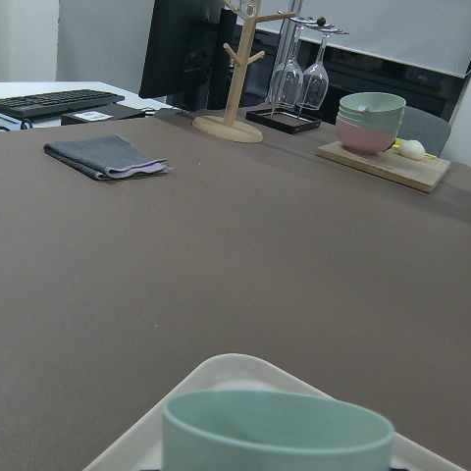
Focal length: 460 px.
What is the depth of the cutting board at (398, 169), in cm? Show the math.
True size ≈ 25.6 cm
Edges: (320, 156), (442, 177)
Size in pixels = sqrt((442 - 320)^2 + (177 - 156)^2) = 124 px
Depth = focal length * true size / size in pixels = 460 * 25.6 / 124 = 95.0 cm
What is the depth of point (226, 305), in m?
0.38
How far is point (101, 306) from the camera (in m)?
0.34
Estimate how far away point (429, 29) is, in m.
2.15
